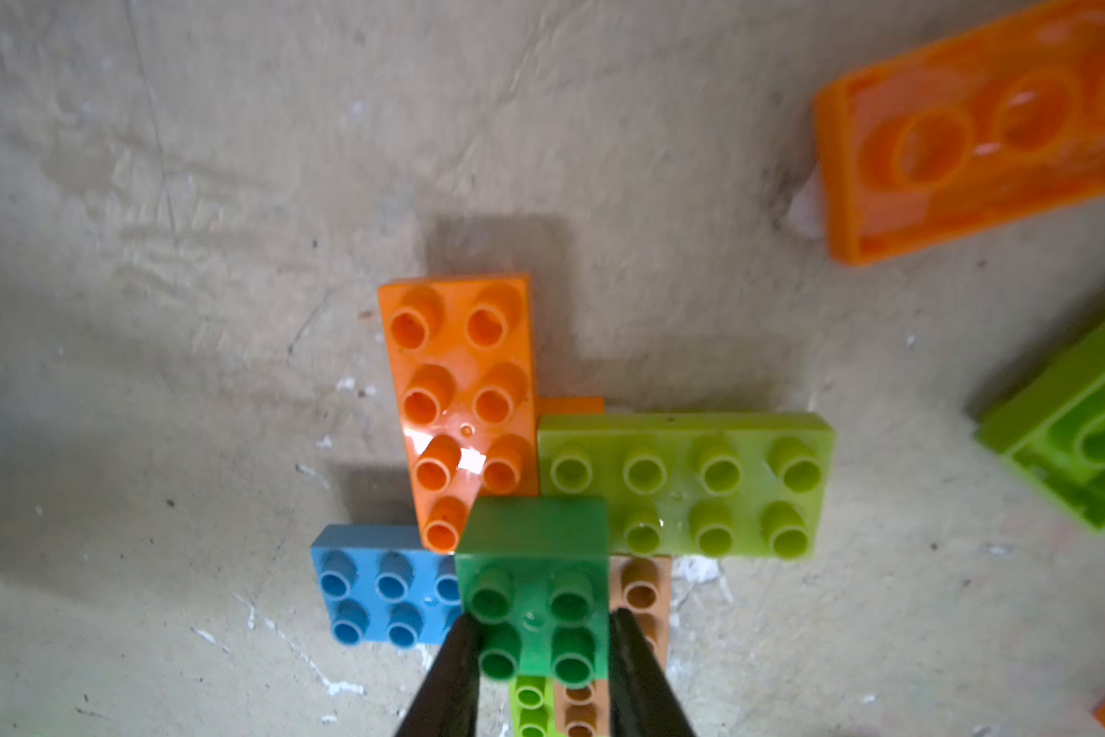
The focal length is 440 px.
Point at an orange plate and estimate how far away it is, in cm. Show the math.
Position in the image: (1008, 121)
Endpoints: (971, 32), (1025, 216)
Span in the image = √((1025 - 971)² + (216 - 32)²) = 192 px
Real span ≈ 3.2 cm
Depth = focal length · real span / span in the image = 440 · 3.2 / 192 = 7.3 cm
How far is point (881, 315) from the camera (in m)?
0.102
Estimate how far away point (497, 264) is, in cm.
10.7
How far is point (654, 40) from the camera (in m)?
0.088
